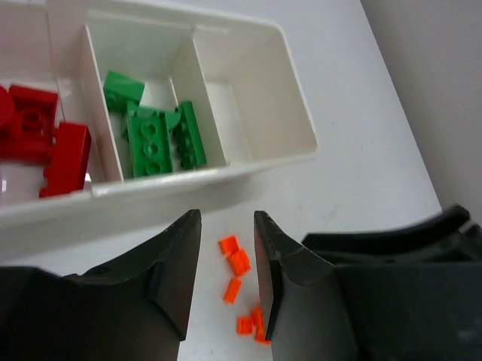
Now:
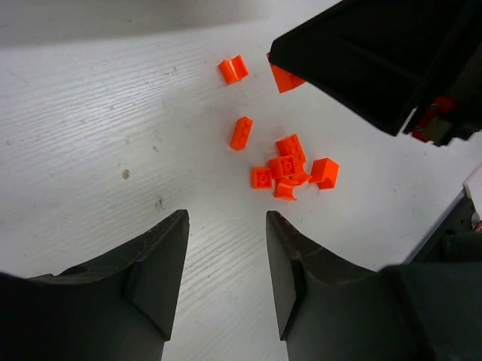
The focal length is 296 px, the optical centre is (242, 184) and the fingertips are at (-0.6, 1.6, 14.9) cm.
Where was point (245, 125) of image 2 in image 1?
[235, 284]
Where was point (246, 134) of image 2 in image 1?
[236, 291]
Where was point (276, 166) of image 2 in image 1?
[257, 317]
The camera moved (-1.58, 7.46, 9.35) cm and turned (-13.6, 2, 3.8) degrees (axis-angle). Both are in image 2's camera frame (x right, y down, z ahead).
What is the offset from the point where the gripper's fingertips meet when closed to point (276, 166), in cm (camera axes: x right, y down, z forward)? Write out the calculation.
In image 1: (257, 317)
Lens distortion: small
With the camera's turn undone = (257, 317) rotated by (13.6, -2, -3.8) degrees = (252, 238)
Parallax in y = 238 − 166 = 72 px
Pixels from centre = 238 − 184 = 54 px
Depth = (focal length × move down − pixels from centre × move ahead) ÷ parallax = (296 × 7.46 − 54 × 9.35) ÷ 72 = (2208.16 − 504.9) ÷ 72 = 1703.26 ÷ 72 = 23.7 cm
Right of the camera = (x − centre x) × depth ÷ focal length = (276 − 242) × 23.7 ÷ 296 = 2.7 cm
Down from the camera = (y − centre y) × depth ÷ focal length = (166 − 184) × 23.7 ÷ 296 = -1.4 cm
From the fingertips = (right, down, depth) − fingertips = (2.7, -1.4, 23.7) − (-0.6, 1.6, 14.9) = (3.3, -3.0, 8.8) cm
If I closed now, would that point be between the fingertips? no
